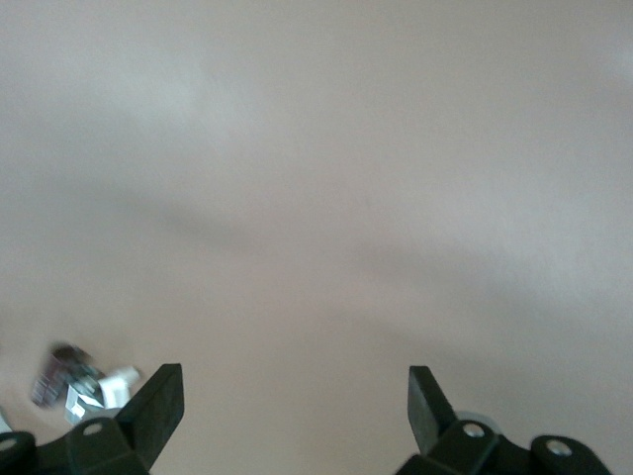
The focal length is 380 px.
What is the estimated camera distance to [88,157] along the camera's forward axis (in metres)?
0.383

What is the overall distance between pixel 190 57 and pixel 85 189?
17.0 cm

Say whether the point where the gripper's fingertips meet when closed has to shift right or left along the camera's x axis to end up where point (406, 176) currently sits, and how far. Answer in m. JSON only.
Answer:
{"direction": "right", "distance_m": 0.094}

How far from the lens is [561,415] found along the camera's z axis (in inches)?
15.88

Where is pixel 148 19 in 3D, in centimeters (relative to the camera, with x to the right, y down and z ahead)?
(-16.2, -21.1, 36.0)

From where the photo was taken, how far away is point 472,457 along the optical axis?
95 millimetres

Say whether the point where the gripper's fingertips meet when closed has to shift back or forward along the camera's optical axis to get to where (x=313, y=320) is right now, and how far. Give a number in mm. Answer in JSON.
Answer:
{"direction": "forward", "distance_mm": 234}

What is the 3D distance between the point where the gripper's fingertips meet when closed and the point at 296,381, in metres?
0.260

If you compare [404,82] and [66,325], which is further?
[66,325]

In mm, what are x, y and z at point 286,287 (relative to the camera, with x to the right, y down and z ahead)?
(-34, 47, 394)

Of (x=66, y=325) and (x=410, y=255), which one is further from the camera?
(x=66, y=325)

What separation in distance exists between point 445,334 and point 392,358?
6.0 centimetres

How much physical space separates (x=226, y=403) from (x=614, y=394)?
41.1 cm

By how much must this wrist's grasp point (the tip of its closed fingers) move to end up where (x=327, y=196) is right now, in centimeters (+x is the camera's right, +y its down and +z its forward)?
(1.8, -10.7, 21.5)

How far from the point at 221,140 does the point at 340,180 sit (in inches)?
4.87

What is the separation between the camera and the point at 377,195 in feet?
1.236

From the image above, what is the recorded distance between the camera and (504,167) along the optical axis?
368mm

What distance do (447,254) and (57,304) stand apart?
1.353 ft

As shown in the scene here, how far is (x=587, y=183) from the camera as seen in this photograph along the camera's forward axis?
14.44 inches

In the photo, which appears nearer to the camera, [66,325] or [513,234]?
[513,234]

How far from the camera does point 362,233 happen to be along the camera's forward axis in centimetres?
38.3

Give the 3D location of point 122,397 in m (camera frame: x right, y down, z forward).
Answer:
(-0.213, 0.167, 0.409)

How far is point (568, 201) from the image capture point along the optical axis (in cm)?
37.0

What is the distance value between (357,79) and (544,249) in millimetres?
248

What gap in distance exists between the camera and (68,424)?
42.7 cm
